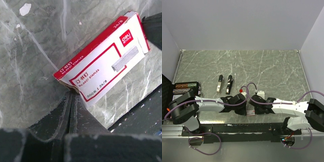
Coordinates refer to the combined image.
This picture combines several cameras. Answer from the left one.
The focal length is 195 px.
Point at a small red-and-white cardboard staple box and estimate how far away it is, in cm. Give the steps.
Pixel: (104, 62)
Endpoints: (74, 88), (142, 28)
Size in the image = sqrt((142 - 74)^2 + (88 - 28)^2) = 91 px
Real size ≈ 6.8 cm
Distance = focal length * real size / size in the image = 195 * 6.8 / 91 = 14.6 cm
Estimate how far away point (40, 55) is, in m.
0.129
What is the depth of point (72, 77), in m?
0.134
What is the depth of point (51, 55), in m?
0.132
